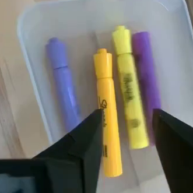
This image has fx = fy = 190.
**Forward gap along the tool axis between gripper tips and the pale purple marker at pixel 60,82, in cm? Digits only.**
7

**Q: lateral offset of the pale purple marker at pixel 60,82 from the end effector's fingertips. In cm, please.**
left: 6

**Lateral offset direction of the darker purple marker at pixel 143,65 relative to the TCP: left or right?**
right

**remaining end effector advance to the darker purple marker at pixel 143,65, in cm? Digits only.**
10

